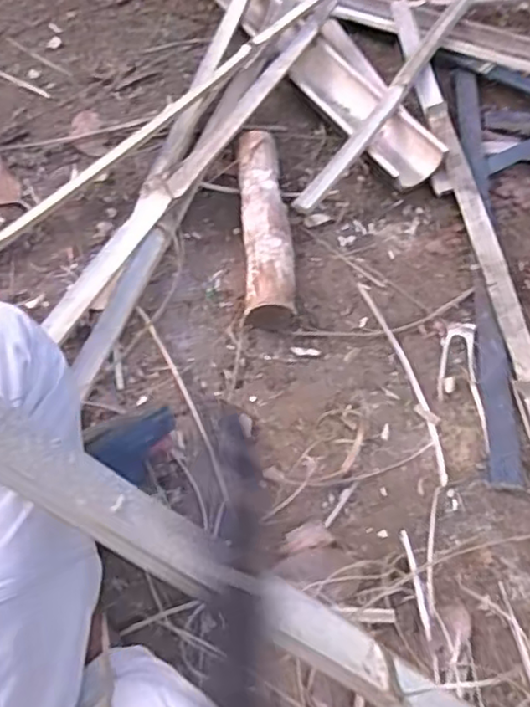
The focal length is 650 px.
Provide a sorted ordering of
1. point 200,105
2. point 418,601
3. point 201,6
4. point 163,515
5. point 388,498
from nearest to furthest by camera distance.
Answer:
point 163,515 → point 418,601 → point 388,498 → point 200,105 → point 201,6

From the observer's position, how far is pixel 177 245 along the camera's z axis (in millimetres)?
849

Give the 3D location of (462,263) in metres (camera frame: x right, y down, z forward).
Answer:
(0.273, -0.128, 0.895)

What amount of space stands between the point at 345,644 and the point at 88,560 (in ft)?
0.760

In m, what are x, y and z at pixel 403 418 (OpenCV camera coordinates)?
(0.161, 0.073, 0.771)

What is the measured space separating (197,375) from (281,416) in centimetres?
11.2

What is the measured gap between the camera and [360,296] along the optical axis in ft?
2.793

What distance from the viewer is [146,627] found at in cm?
63.2

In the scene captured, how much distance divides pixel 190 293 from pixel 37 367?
1.117 feet

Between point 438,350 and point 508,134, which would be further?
point 508,134

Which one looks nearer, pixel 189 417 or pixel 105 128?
pixel 189 417

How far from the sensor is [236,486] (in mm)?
716

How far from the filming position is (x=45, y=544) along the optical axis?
1.638ft

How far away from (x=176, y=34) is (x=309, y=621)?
3.480 ft

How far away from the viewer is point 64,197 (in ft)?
2.846

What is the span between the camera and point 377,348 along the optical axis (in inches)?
32.11

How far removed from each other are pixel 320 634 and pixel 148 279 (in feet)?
1.751

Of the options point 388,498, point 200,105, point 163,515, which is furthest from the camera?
point 200,105

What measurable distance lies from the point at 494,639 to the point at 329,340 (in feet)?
1.174

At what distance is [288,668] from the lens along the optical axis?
0.613 m

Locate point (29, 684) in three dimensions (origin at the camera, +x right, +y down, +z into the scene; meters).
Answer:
(-0.163, 0.227, 0.474)

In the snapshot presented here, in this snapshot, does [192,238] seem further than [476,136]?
No

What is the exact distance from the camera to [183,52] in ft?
3.610
